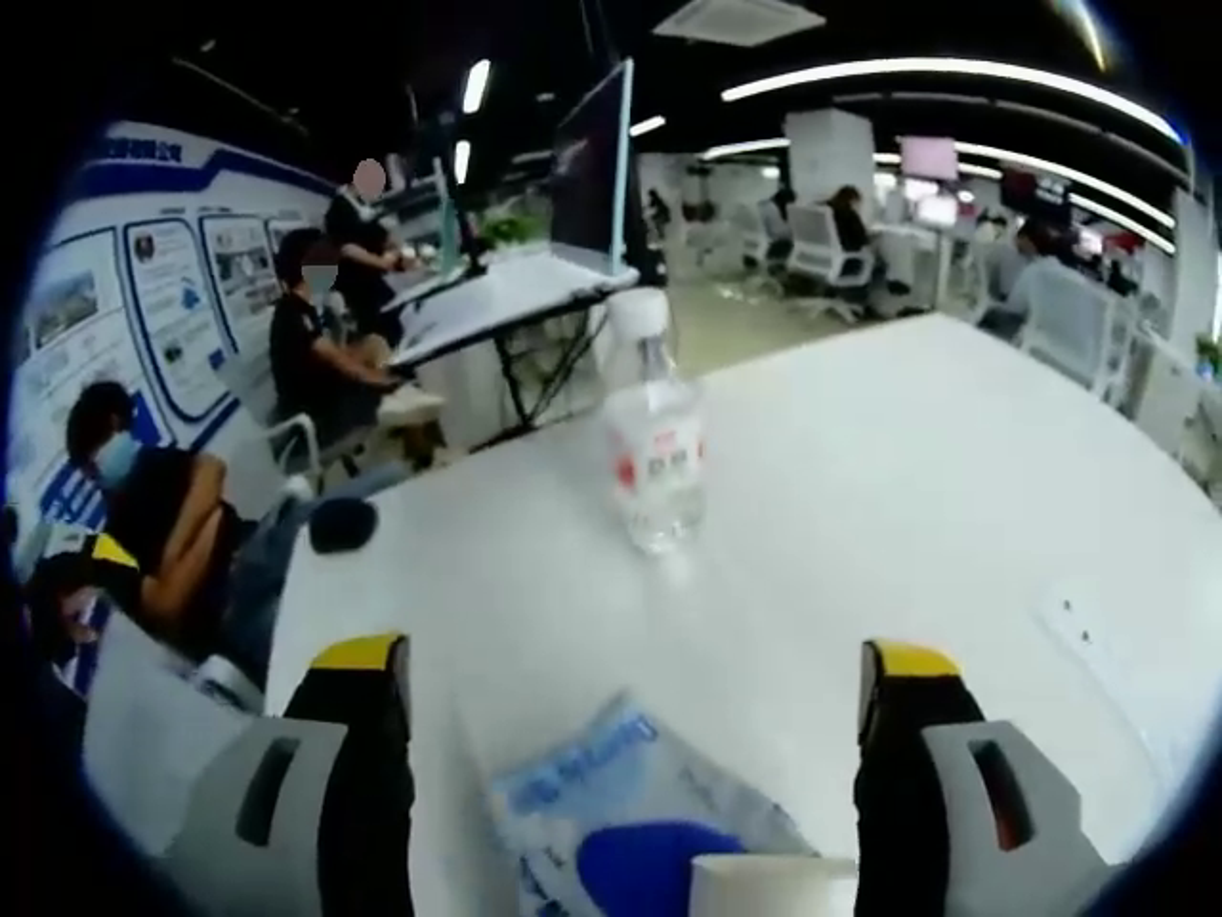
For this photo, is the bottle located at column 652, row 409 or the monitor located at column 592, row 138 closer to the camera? The bottle
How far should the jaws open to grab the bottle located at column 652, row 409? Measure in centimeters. About 5.2 centimeters
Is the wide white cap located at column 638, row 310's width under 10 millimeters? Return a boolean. False
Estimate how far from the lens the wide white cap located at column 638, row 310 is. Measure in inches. About 7.5 inches
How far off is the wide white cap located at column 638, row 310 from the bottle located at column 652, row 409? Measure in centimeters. About 5.3 centimeters
